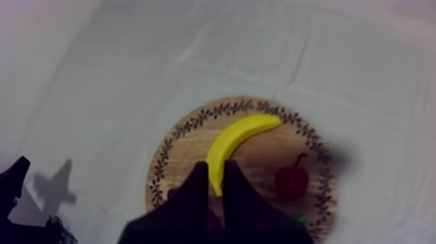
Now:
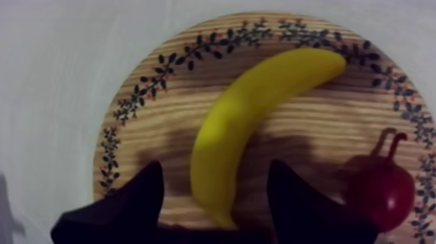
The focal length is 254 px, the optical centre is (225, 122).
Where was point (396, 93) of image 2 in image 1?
[308, 137]
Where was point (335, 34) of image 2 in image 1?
[282, 109]
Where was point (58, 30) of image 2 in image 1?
[143, 82]
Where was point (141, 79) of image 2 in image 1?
[190, 119]
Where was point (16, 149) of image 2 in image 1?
[93, 144]
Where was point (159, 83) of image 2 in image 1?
[199, 122]
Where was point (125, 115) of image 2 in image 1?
[178, 134]
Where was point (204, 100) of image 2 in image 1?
[218, 133]
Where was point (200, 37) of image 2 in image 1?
[221, 104]
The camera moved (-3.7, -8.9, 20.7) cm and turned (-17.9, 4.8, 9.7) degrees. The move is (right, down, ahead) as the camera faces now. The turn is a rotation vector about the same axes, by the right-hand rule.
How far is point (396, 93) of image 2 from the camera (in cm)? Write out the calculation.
Same point in image 1: (308, 137)
Lens distortion: too large to triangulate
Depth by eye ≈ 15.0 cm
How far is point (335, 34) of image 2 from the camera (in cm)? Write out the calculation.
Same point in image 1: (282, 109)
Lens distortion: too large to triangulate
Depth by eye ≈ 16.0 cm
